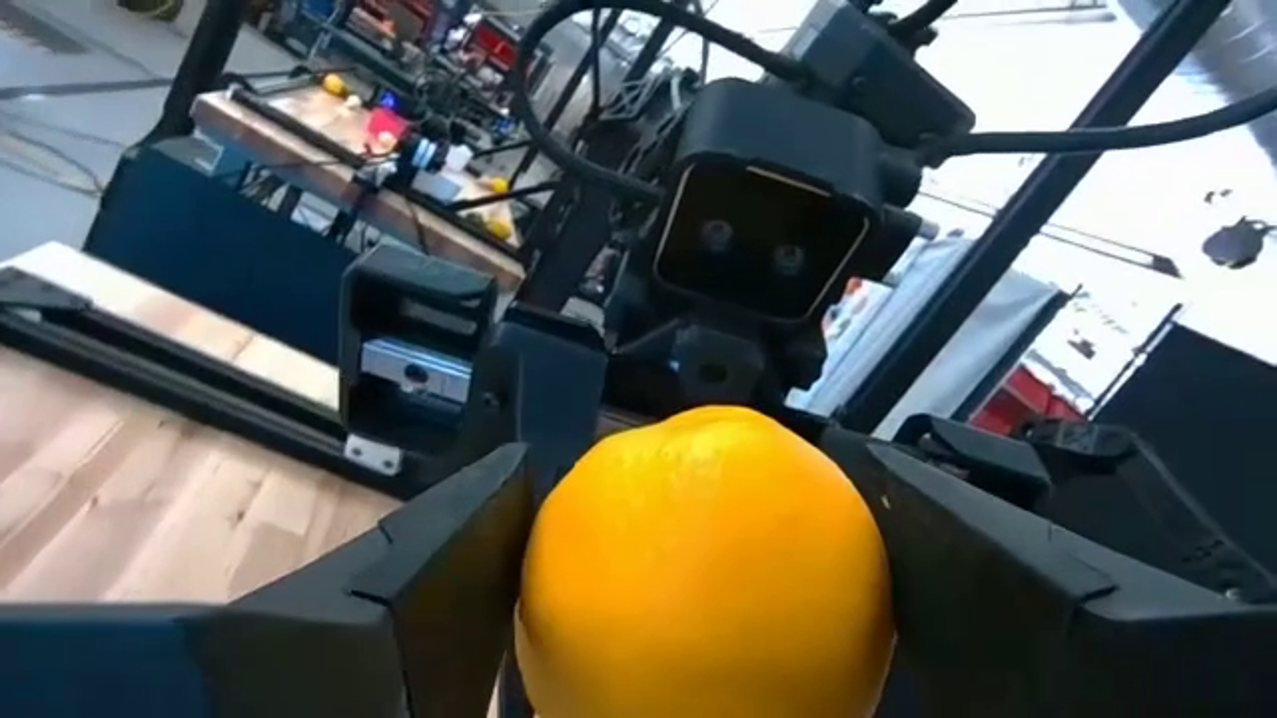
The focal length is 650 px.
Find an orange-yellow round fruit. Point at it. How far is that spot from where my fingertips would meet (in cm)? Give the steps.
Where the fingertips would meet: pixel (702, 477), depth ≈ 11.0 cm
Orange-yellow round fruit: pixel (707, 597), depth ≈ 7.7 cm
Ahead = object depth - fingertip depth = 7.7 - 11.0 = -3.3 cm
Right of the fingertips ≈ -0.2 cm
Down from the fingertips ≈ 0.9 cm
Distance = √(ahead² + right² + down²) = √((-3.3)² + (-0.2)² + 0.9²) = 3.4 cm
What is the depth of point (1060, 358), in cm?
369.6
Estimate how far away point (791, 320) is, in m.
0.17
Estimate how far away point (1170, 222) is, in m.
3.36
